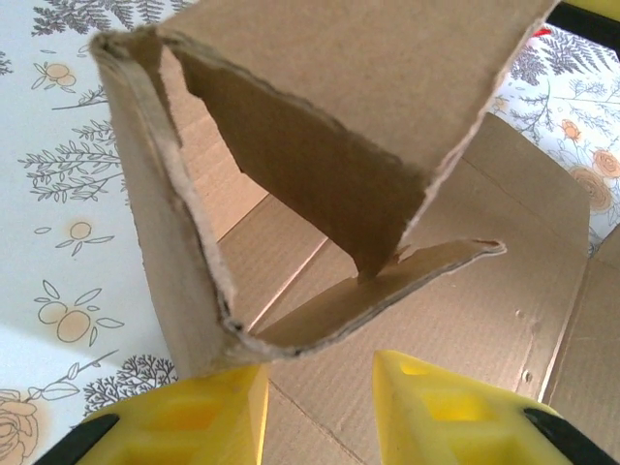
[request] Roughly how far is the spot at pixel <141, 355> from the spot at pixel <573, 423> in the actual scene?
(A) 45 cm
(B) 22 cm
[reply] B
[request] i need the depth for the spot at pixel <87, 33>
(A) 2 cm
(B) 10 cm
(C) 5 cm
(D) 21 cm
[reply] D
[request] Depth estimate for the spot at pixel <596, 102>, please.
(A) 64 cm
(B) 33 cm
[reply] B
